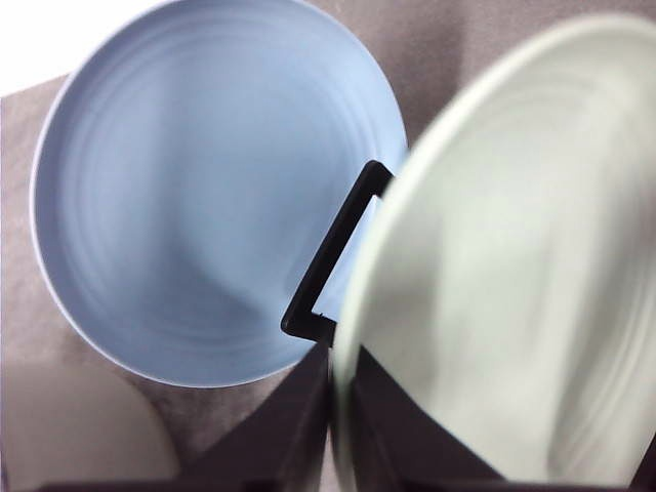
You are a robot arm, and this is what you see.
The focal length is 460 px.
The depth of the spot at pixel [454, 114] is 10.9 centimetres.
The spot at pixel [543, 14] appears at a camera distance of 31.2 centimetres.
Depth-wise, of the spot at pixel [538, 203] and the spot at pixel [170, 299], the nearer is the spot at pixel [538, 203].
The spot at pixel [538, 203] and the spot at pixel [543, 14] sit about 22.0 centimetres from each other.
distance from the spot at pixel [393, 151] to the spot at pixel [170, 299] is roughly 15.0 centimetres
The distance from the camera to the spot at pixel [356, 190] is 25.4 centimetres.
